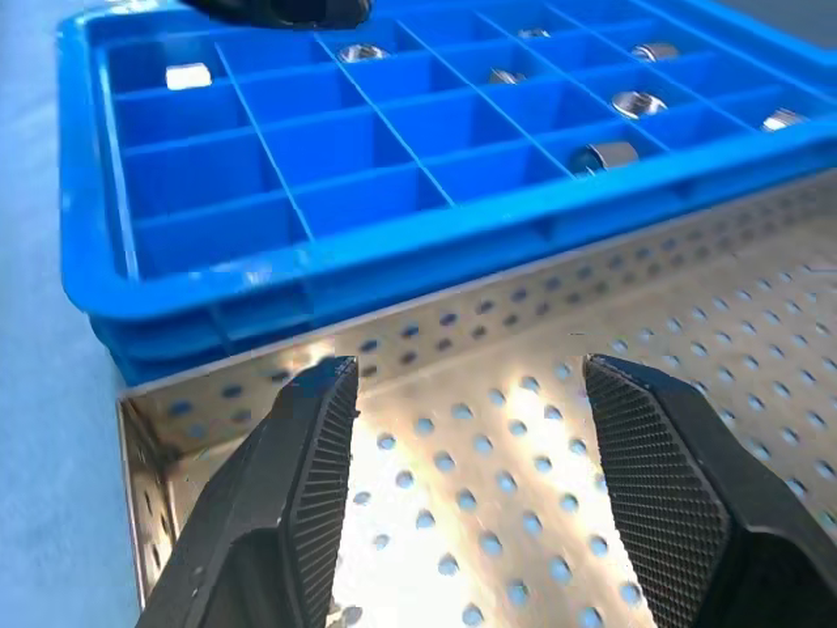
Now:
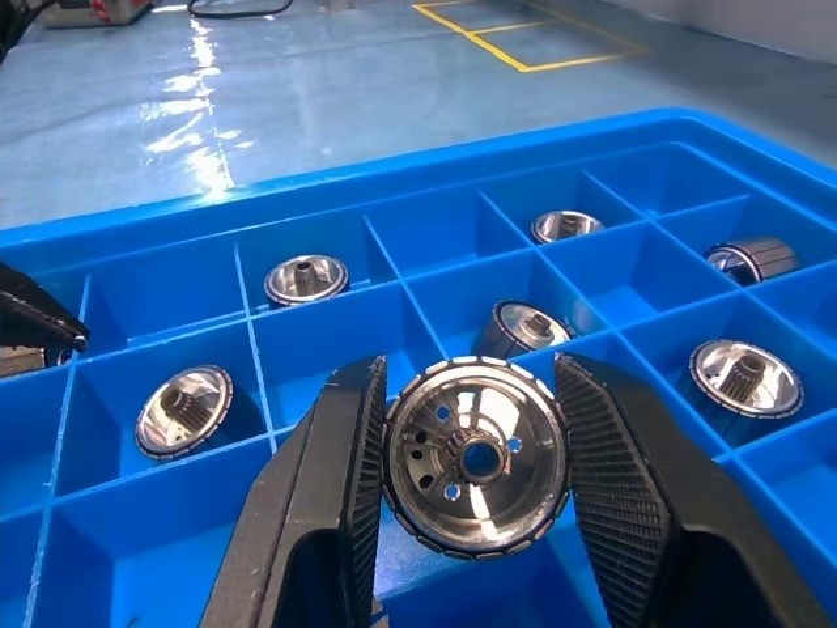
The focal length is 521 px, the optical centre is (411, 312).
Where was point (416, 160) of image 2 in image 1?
out of view
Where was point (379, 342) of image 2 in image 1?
[418, 97]
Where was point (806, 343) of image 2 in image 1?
[676, 88]
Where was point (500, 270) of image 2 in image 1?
[495, 54]
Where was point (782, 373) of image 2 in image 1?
[662, 105]
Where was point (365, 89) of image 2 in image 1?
out of view
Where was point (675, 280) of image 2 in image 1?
[605, 67]
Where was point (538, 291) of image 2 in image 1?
[519, 70]
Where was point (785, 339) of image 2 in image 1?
[665, 88]
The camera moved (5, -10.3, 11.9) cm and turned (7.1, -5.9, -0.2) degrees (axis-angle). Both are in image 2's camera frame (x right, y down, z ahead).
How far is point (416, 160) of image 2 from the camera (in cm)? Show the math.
Same point in image 1: out of view, so can't triangulate
Depth by eye ~ 22.8 cm
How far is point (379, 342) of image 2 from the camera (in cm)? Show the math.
Same point in image 1: (418, 97)
Lens distortion: small
Corrected for the turn = (418, 97) rotated by (-7.1, 5.9, 0.2) degrees = (471, 168)
Disparity in y = 168 - 342 = -174 px
Pixels from centre = 168 - 312 = -144 px
Depth = (focal length * move down - pixels from centre * move ahead) / disparity = (521 * (-10.3) - (-144) * 11.9) / (-174) = (-5366.3 - (-1713.6)) / (-174) = -3652.7 / (-174) = 21.0 cm
